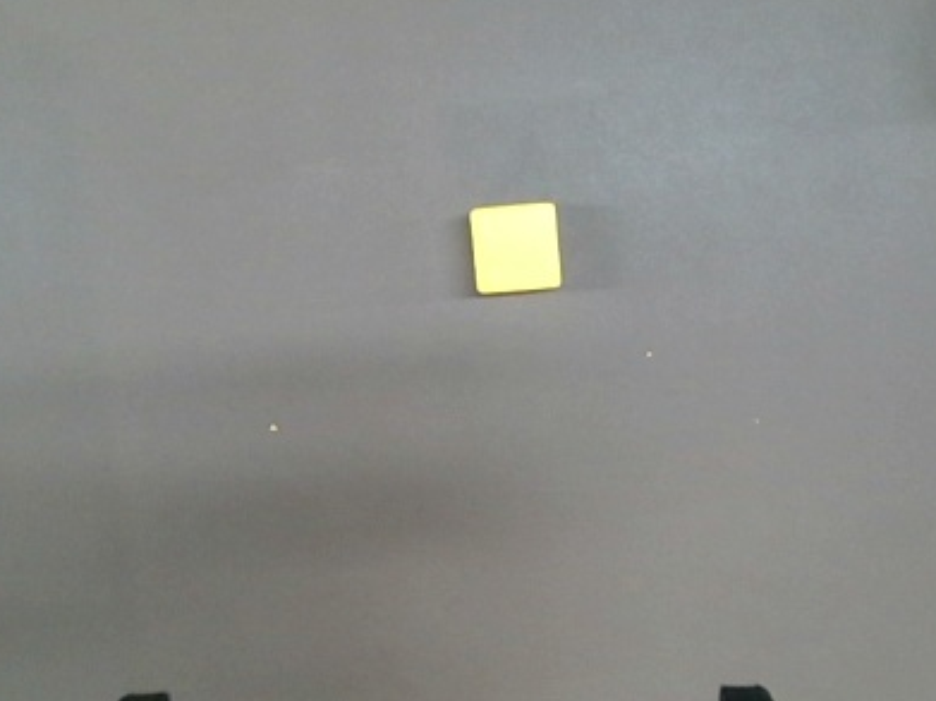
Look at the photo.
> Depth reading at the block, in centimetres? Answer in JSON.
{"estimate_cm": 53.7}
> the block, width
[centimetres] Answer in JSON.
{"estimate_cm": 4.8}
